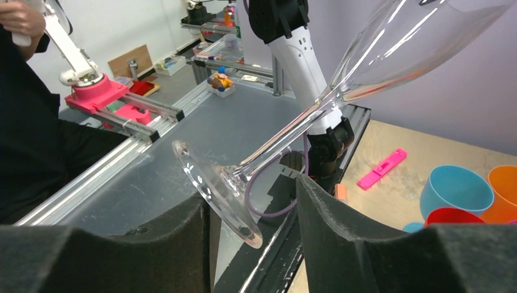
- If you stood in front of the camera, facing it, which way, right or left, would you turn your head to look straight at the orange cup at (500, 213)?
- left
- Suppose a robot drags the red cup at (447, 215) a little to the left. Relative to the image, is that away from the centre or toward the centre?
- toward the centre
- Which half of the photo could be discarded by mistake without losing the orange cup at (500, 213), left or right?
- left
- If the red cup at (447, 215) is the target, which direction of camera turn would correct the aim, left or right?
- right
